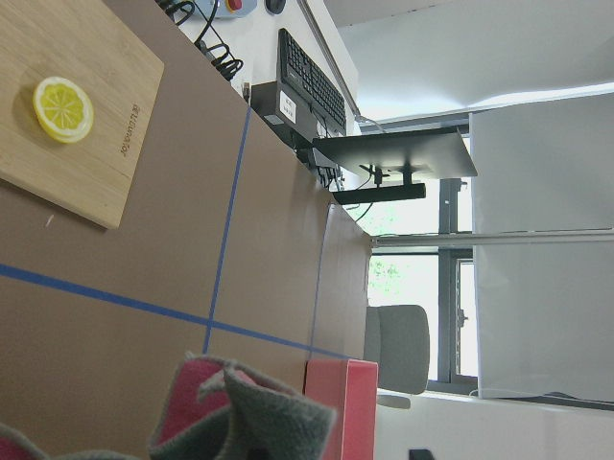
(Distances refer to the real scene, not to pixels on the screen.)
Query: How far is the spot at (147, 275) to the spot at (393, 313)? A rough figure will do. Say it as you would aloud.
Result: One hundred eighty-two centimetres
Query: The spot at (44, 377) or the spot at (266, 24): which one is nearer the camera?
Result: The spot at (44, 377)
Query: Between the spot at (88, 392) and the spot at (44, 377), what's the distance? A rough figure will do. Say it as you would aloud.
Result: Six centimetres
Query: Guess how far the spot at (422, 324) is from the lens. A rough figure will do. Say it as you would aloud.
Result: Two hundred eighteen centimetres
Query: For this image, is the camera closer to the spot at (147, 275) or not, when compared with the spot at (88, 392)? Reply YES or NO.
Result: NO
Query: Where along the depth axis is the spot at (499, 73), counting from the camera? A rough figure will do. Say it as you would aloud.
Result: Two hundred fifty centimetres
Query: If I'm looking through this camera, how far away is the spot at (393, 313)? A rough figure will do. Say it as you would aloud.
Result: Two hundred twenty-five centimetres
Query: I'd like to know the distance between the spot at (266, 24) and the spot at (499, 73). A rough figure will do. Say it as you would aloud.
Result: One hundred eighty-seven centimetres
